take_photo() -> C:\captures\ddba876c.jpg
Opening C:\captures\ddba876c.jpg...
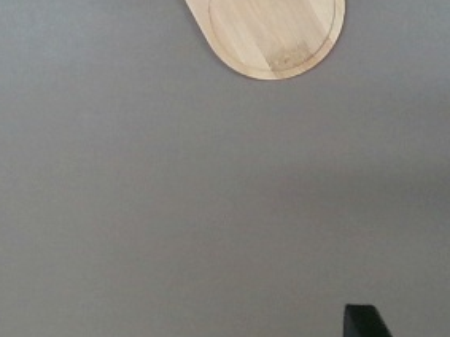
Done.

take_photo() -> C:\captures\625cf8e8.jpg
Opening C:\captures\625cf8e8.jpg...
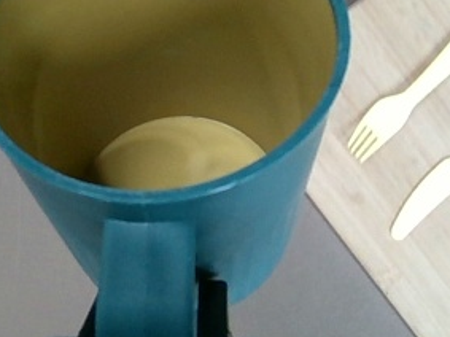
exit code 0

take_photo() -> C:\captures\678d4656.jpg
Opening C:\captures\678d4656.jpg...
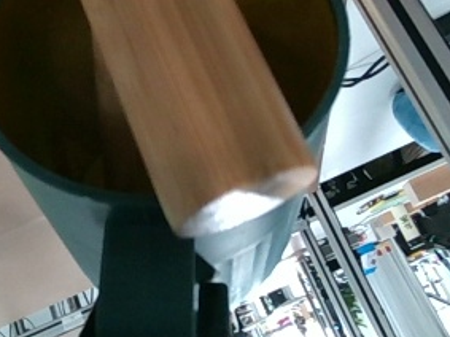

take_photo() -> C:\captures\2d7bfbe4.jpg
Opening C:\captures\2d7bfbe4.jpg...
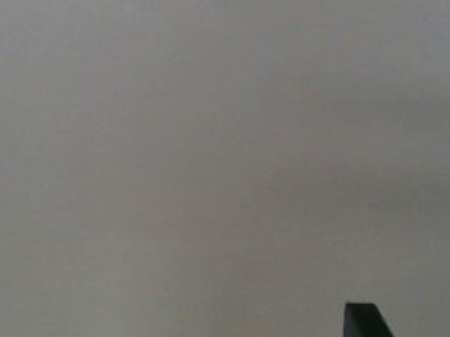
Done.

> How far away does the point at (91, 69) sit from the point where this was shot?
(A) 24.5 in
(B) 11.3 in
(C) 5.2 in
(A)
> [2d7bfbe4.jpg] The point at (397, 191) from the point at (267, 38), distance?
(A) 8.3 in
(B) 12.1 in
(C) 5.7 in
(A)
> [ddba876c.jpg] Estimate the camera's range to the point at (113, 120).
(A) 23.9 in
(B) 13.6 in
(A)
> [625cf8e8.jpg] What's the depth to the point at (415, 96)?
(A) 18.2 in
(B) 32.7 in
(A)
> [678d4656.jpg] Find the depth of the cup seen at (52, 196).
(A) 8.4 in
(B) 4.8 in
(B)
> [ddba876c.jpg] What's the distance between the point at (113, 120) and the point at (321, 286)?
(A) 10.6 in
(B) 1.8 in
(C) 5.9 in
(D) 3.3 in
(A)
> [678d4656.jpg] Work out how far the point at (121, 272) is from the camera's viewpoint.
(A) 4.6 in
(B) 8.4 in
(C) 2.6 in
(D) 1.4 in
(A)
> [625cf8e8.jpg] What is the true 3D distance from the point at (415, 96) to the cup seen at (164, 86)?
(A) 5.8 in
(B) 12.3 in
(B)
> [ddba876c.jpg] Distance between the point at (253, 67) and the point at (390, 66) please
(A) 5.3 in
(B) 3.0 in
(A)
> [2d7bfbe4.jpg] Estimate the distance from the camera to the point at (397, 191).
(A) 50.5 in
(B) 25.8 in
(B)
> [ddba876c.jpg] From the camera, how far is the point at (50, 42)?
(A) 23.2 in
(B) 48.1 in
(A)
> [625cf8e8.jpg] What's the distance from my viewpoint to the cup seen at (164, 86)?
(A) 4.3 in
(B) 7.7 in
(B)
